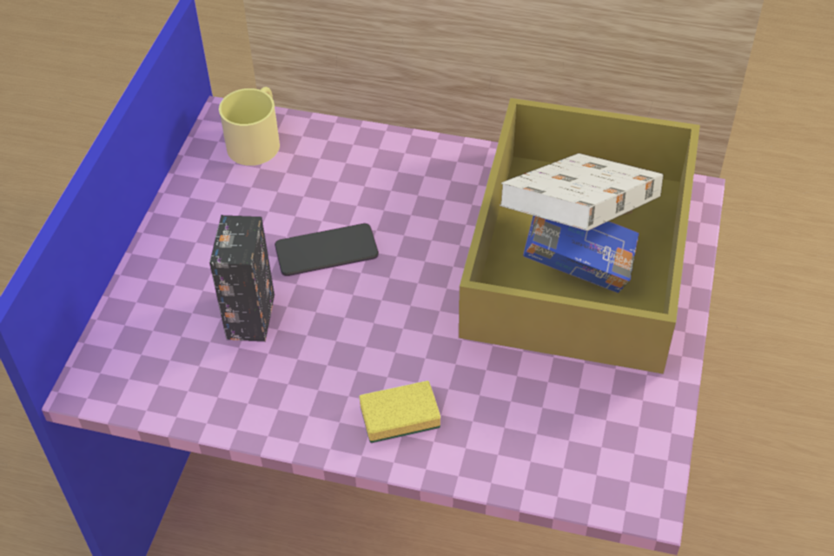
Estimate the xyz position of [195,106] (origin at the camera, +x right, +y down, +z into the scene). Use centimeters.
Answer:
(-37.9, -29.4, 208.2)

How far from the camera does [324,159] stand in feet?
6.66

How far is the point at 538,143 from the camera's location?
6.524 ft

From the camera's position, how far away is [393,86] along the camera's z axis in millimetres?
2345

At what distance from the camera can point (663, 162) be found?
1.96 meters

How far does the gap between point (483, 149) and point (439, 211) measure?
16.0cm

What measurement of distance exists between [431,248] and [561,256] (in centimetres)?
23.4

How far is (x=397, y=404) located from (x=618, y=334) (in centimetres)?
32.2

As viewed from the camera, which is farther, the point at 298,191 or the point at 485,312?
the point at 298,191

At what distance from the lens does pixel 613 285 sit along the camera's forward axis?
1786 mm

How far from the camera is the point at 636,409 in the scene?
1.70m

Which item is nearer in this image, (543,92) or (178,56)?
(178,56)

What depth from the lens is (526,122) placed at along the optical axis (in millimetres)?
1959

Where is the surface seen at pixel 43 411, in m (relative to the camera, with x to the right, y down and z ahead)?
(-0.527, 0.188, 1.717)

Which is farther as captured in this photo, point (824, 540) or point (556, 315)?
point (824, 540)

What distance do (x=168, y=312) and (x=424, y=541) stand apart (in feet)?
2.36

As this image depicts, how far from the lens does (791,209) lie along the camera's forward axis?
2774mm

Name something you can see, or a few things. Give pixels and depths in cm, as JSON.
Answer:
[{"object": "box", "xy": [584, 251], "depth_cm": 176.9}, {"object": "mug", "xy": [251, 136], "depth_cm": 197.4}]
